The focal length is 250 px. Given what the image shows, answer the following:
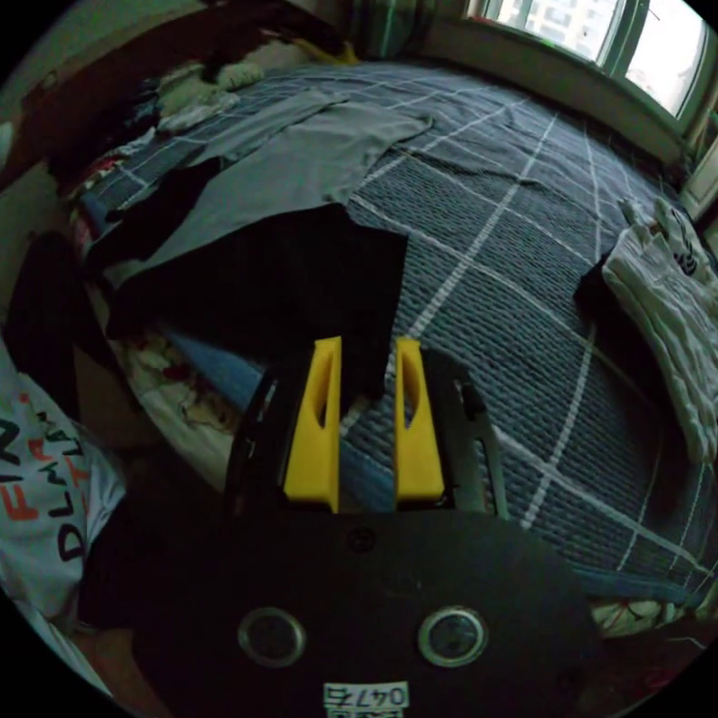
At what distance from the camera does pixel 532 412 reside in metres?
0.26

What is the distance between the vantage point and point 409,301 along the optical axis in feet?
1.00

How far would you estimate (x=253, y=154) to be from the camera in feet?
1.36

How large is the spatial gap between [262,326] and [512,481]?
331mm

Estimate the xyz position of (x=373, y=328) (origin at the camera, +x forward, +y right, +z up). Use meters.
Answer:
(0.287, 0.016, 0.034)

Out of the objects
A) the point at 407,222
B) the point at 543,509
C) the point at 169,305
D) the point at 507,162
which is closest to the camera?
the point at 543,509

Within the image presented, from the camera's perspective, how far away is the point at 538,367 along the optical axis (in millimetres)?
275

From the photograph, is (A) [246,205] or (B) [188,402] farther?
(A) [246,205]

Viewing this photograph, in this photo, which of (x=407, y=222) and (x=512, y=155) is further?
(x=512, y=155)

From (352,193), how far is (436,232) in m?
0.16

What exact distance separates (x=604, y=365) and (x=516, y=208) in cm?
33.9

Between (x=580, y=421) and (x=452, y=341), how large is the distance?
0.688ft

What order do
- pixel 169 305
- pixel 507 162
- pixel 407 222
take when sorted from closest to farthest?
1. pixel 169 305
2. pixel 407 222
3. pixel 507 162

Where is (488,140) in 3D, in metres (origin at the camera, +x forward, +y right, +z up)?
(0.510, 0.367, 0.638)

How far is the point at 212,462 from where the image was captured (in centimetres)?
24.5

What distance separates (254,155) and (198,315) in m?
0.40

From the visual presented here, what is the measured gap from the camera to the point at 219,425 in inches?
10.20

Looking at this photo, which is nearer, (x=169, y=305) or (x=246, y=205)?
(x=169, y=305)

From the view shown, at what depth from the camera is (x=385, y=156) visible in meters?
0.42

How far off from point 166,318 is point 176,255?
0.367 feet

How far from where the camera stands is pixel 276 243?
1.053 ft

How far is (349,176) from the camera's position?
0.39m

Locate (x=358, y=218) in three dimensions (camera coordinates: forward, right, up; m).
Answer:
(0.352, -0.004, 0.214)
